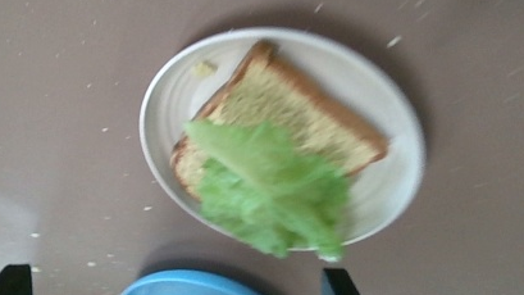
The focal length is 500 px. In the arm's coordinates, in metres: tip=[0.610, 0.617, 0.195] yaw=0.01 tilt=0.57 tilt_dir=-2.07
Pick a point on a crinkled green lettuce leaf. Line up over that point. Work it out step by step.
Crinkled green lettuce leaf: at (278, 198)
Going straight down, the gripper lands at: (279, 37)
Error right in the picture ≈ 0.011 m
Error up in the picture ≈ -0.123 m
Picture right, in the arm's axes = (cos(yaw), sin(yaw)) = (cos(0.01), sin(0.01)) = (1.000, 0.010)
Picture up, in the arm's axes = (-sin(yaw), cos(yaw)) = (-0.010, 1.000)
Move = error right · picture right + error up · picture up = 0.011 · (1.000, 0.010) + (-0.123) · (-0.010, 1.000) = (0.012, -0.123) m
New position = tip + move = (0.610, 0.617) + (0.012, -0.123) = (0.622, 0.494) m
Distance to move = √(0.012² + (-0.123)²) = 0.124 m
Lined up before moving (within 0.02 m)? 0.124 ≥ 0.02, so no
